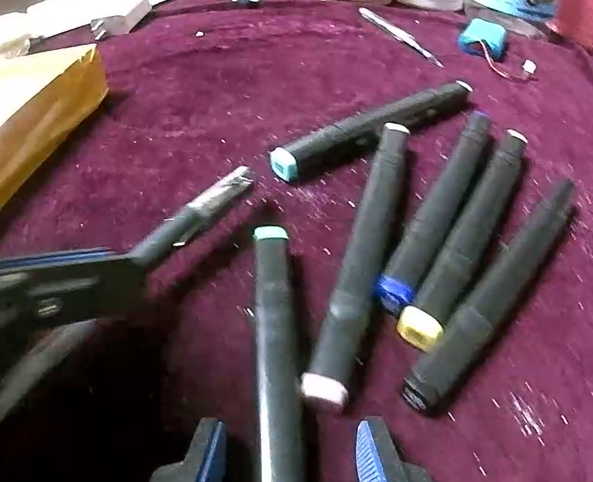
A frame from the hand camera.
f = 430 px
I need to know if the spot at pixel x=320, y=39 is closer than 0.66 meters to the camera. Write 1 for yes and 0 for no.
1
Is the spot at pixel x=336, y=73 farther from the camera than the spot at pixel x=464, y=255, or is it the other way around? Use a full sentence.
Ranking the spot at pixel x=336, y=73 and the spot at pixel x=464, y=255 by depth, the farther comes out as the spot at pixel x=336, y=73.
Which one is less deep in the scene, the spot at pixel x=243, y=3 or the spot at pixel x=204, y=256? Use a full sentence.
Of the spot at pixel x=204, y=256 and the spot at pixel x=243, y=3, the one nearer the lens is the spot at pixel x=204, y=256.
